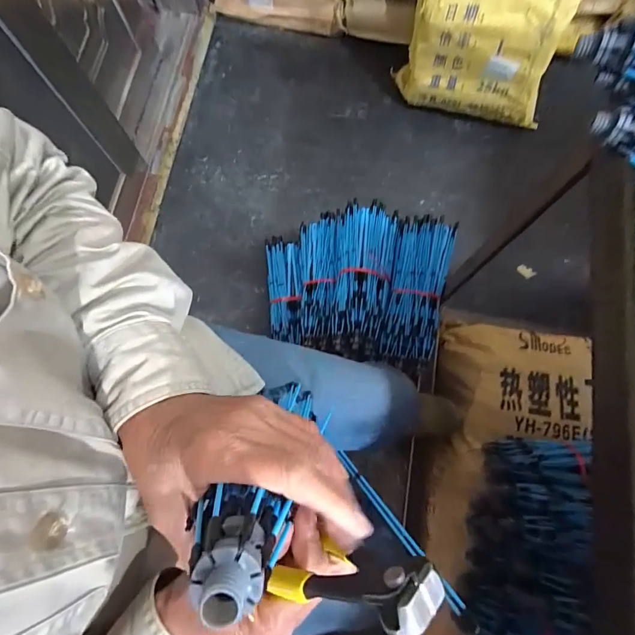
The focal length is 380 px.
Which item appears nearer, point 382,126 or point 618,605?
point 618,605

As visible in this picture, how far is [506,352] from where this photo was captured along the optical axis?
32.46 inches

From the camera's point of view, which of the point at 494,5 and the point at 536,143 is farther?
the point at 536,143

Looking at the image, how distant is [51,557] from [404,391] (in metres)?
0.40

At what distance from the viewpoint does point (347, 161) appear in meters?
1.17

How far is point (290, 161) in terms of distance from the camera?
3.700 ft

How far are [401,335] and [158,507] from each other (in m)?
0.63

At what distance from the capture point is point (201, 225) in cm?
106.3

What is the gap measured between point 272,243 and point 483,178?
0.65 meters

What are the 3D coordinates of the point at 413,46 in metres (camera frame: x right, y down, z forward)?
(0.256, -0.720, 1.021)

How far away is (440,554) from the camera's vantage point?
2.530ft

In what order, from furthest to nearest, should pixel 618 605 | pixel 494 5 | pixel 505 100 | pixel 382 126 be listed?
pixel 382 126
pixel 505 100
pixel 494 5
pixel 618 605

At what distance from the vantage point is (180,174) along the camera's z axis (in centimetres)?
114.8

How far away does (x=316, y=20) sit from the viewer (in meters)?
1.21

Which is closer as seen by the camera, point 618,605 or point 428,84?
point 618,605

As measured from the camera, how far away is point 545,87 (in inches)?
48.32

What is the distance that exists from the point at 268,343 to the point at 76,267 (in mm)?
271

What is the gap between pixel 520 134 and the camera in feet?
3.70

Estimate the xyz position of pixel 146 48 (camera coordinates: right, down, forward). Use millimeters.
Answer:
(-583, -917, 1310)

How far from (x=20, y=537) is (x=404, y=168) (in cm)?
120.2

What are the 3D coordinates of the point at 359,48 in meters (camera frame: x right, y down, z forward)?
(0.136, -0.868, 1.238)

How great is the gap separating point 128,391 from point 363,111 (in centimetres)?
124.3

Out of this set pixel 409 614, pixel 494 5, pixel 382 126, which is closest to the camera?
pixel 409 614
